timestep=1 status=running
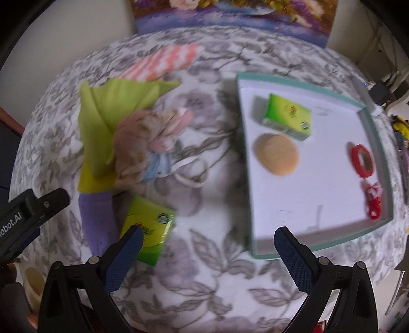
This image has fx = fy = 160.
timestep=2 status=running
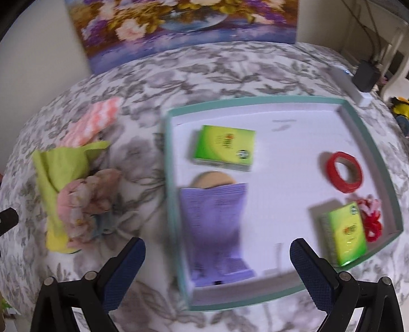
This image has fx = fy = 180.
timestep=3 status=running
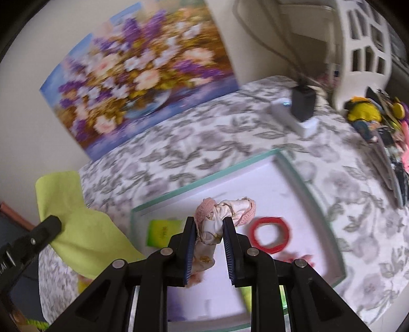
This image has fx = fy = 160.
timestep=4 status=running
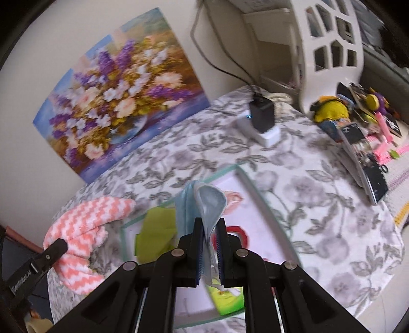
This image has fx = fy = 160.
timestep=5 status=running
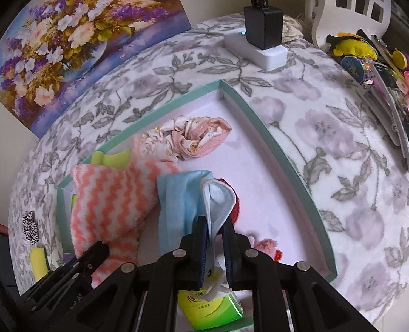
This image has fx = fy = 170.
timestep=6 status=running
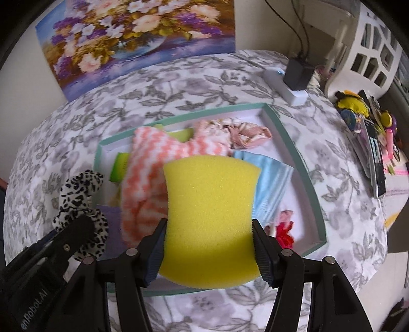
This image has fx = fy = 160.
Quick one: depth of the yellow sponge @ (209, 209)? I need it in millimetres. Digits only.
100
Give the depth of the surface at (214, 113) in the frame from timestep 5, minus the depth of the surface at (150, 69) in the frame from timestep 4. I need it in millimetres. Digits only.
-155
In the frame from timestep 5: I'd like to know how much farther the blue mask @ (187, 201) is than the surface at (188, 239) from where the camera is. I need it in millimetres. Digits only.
27
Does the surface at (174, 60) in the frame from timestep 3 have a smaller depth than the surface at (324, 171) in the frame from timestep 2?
No
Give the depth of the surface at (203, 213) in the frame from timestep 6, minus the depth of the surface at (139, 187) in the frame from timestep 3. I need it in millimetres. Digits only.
-235
